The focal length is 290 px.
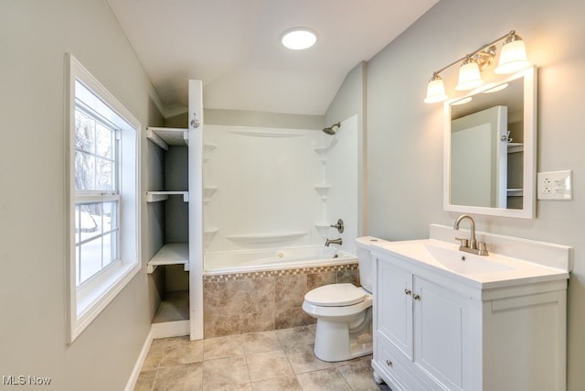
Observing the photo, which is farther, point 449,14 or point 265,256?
point 265,256

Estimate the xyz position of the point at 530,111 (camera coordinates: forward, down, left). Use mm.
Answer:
(1357, -400, -1133)

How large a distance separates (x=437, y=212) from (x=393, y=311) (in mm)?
744

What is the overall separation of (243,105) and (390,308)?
2.68 metres

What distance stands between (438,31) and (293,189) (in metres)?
2.23

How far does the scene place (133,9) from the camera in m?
1.64

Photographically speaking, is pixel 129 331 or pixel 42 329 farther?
pixel 129 331

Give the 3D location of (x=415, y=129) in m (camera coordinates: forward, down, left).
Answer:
(2.15, -0.50, -0.93)

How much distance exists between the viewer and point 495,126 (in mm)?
1550

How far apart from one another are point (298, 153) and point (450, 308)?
2676 mm

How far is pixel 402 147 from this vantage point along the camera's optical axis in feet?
7.52

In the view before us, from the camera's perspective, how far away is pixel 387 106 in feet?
8.09

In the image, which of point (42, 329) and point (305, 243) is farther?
point (305, 243)

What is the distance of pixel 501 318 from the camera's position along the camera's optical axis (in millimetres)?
1149

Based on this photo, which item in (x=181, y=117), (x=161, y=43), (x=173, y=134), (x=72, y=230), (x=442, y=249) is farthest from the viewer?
(x=181, y=117)

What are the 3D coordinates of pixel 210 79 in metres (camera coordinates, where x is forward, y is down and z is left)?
(2.81, -1.15, 0.81)

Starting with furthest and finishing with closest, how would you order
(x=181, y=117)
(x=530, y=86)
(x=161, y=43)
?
(x=181, y=117) > (x=161, y=43) > (x=530, y=86)

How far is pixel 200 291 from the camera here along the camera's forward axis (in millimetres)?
2371

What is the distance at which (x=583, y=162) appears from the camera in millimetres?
1178

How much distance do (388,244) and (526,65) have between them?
118cm

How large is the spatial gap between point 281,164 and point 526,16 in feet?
8.57

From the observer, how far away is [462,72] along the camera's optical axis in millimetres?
1616

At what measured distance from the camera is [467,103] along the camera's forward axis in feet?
5.63
